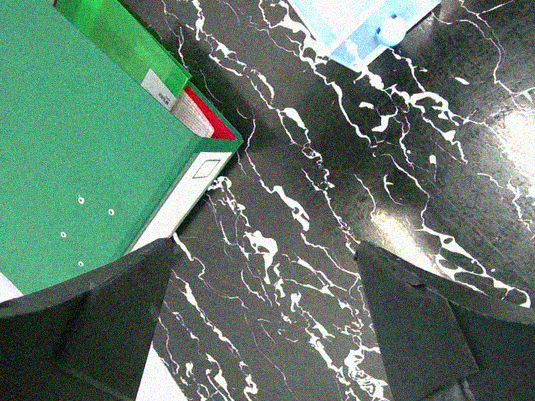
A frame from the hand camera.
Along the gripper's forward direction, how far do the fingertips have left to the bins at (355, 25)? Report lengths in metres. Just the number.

0.121

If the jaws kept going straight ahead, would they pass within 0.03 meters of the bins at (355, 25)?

No.

